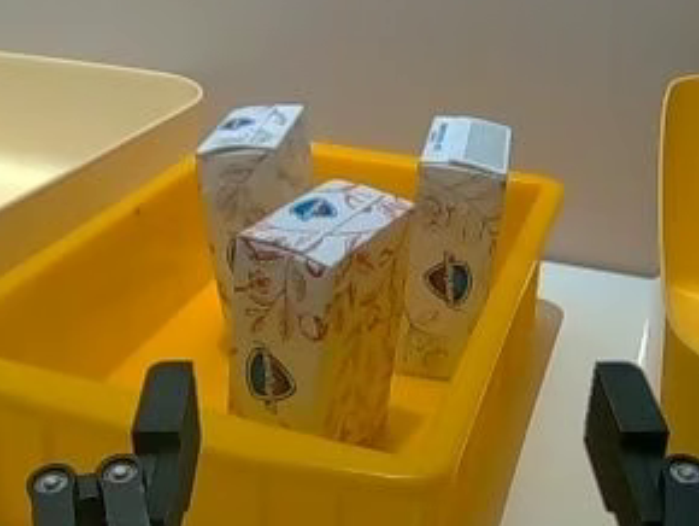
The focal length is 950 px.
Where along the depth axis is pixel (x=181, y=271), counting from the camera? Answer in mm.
Its depth is about 457 millimetres.
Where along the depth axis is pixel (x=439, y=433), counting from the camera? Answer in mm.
Its depth is about 264 millimetres.
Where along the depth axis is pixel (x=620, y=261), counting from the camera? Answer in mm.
Its depth is about 525 millimetres.
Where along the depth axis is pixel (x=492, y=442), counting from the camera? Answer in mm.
Its depth is about 373 millimetres.
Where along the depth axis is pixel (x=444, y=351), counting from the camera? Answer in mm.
Its depth is about 404 millimetres.
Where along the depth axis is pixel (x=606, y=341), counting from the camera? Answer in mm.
Its depth is about 460 millimetres.
